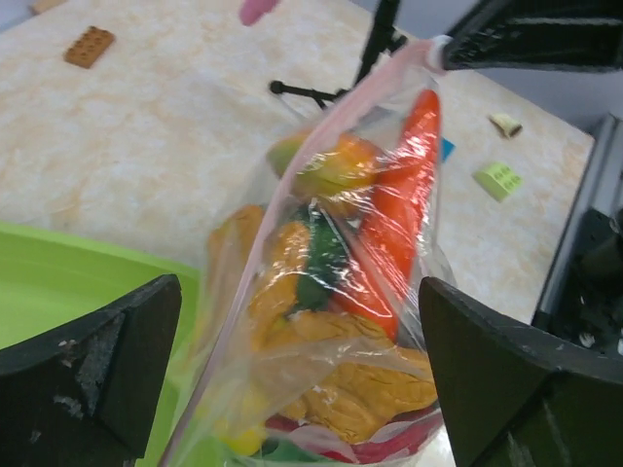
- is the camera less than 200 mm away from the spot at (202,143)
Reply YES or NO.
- NO
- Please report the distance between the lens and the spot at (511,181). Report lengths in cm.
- ~52.3 cm
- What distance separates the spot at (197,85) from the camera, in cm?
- ~52.3 cm
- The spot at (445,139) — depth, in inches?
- ~20.5 in
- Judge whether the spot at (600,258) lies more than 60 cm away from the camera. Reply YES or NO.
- NO
